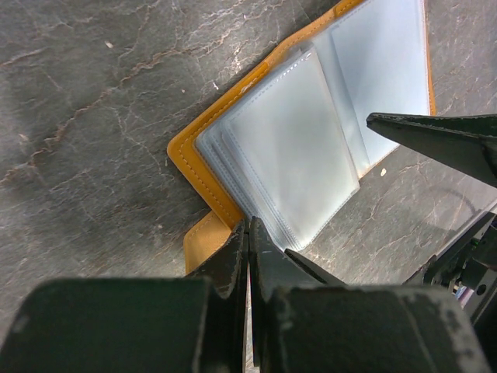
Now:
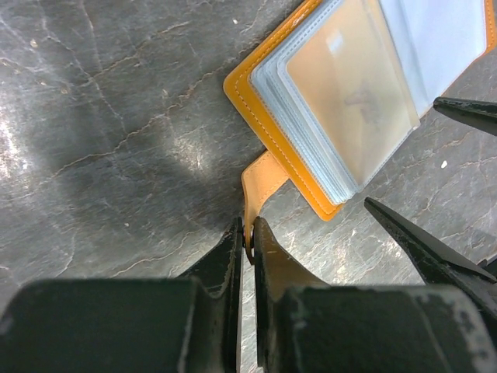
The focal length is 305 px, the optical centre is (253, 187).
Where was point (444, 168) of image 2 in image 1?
[384, 175]
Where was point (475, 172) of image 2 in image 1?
[415, 175]
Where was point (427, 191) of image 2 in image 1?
[369, 201]
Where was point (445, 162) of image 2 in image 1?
[384, 169]
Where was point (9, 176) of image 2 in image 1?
out of view
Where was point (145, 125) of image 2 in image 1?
[3, 179]
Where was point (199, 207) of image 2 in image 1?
[99, 261]
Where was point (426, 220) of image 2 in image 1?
[372, 229]
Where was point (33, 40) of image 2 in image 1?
out of view
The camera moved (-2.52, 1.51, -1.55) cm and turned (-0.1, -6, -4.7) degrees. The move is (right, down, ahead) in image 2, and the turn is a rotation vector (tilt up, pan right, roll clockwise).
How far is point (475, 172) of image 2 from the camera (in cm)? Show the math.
Match in image 1: (415, 175)
Lens distortion: small
Without the rotation = (415, 175) rotated by (0.1, 6, 4.7) degrees = (459, 189)
Shift in y = 189 - 172 = 17 px
Pixels from centre = 189 - 187 = 2 px
Depth = (focal length · move down - pixels from centre · move ahead) / shift = (305 · 1.51 - 2 · (-1.55)) / 17 = (460.55 - (-3.1)) / 17 = 463.65 / 17 = 27.3 cm
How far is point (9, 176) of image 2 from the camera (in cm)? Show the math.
Match in image 1: out of view, so can't triangulate
Estimated depth ≈ 9.9 cm
